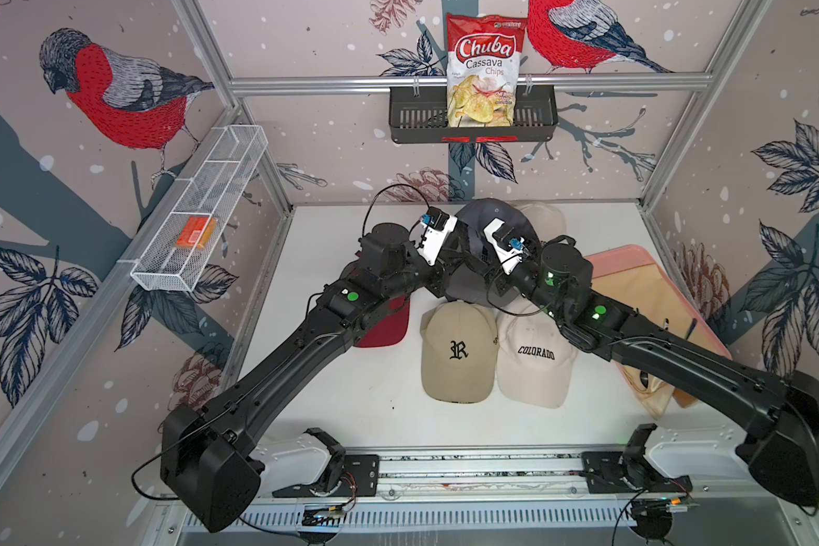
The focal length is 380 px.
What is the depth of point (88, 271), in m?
0.603
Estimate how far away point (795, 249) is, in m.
0.749
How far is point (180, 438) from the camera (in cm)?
39.2
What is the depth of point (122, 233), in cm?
66.9
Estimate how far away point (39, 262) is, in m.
0.534
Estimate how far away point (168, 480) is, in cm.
42.5
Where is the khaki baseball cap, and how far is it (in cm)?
(459, 338), 85.3 cm
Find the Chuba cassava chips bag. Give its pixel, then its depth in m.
(483, 52), 0.867 m
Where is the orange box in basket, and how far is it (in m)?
(195, 232), 0.725 m
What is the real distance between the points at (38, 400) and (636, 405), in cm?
101.8
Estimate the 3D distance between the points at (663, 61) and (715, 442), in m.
0.843
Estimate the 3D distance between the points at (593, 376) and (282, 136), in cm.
103.9
